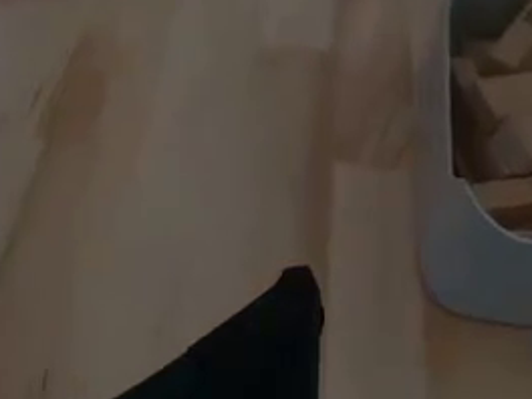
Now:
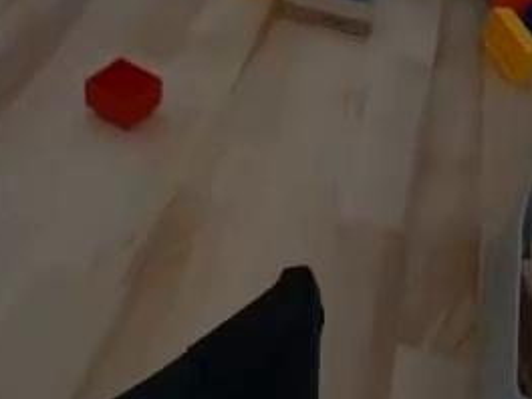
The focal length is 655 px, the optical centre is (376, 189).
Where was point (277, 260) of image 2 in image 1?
[200, 96]
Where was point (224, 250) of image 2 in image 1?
[142, 92]
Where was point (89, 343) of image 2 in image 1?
[11, 199]
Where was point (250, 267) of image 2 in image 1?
[172, 105]
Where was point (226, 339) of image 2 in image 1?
on the gripper
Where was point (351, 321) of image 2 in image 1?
[286, 145]
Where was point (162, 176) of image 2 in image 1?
[61, 24]
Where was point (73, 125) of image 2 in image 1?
out of view
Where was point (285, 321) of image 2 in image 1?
on the gripper
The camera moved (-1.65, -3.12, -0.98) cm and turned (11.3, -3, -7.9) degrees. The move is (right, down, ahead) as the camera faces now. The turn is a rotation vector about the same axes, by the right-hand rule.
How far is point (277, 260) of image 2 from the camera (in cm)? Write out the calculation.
Match in image 1: (200, 96)
Lens distortion: small
With the camera's turn undone = (200, 96) rotated by (-11.3, 3, 7.9) degrees = (243, 205)
Parallax in y = 205 − 260 = -55 px
Pixels from centre = 205 − 189 = 16 px
Depth = (focal length × move down − pixels from centre × move ahead) / parallax = (655 × (-3.12) − 16 × (-0.98)) / (-55) = (-2043.6 − (-15.68)) / (-55) = -2027.92 / (-55) = 36.9 cm
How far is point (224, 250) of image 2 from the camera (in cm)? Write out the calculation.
Match in image 1: (142, 92)
Lens distortion: small
With the camera's turn undone = (142, 92) rotated by (-11.3, 3, 7.9) degrees = (189, 194)
Parallax in y = 194 − 250 = -56 px
Pixels from centre = 194 − 189 = 5 px
Depth = (focal length × move down − pixels from centre × move ahead) / parallax = (655 × (-3.12) − 5 × (-0.98)) / (-56) = (-2043.6 − (-4.9)) / (-56) = -2038.7 / (-56) = 36.4 cm
